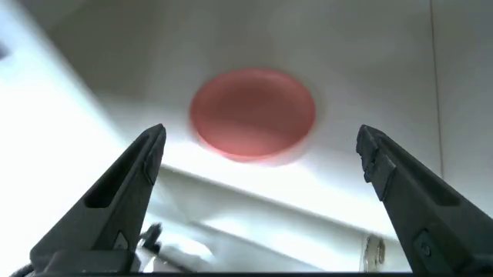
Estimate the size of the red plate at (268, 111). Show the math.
Actual span ≈ 16.1 cm
Edge pixels: (192, 120), (314, 107)
Apparent span = √((314 − 192)² + (120 − 107)²) = 123 px
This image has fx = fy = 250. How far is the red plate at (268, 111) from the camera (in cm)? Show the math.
Distance = focal length × actual span / apparent span = 250 × 16.1 / 123 = 32.7 cm
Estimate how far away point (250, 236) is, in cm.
53.2
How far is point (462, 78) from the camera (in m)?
0.297
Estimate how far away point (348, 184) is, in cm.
28.2
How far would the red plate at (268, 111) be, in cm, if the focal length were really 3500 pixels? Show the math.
Distance = focal length × actual span / apparent span = 3500 × 16.1 / 123 = 458.1 cm
